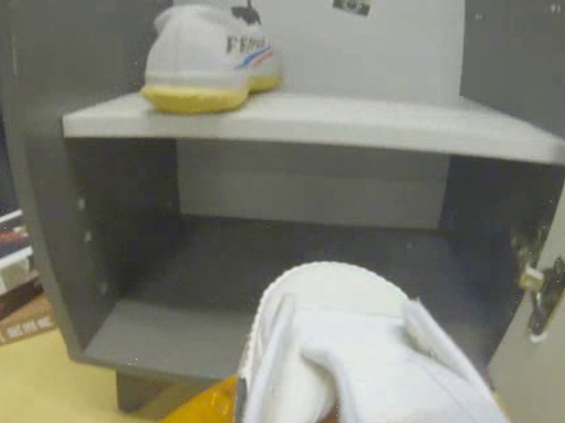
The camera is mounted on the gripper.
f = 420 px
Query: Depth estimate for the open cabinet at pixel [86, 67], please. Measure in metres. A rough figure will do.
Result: about 0.28 m
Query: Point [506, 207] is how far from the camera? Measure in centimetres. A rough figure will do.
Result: about 34 cm
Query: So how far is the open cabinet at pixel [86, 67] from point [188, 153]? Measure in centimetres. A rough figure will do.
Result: about 25 cm
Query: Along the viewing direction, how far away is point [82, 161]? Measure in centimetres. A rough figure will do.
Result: about 30 cm
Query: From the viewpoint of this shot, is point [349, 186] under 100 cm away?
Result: yes
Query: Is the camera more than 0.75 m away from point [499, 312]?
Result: no
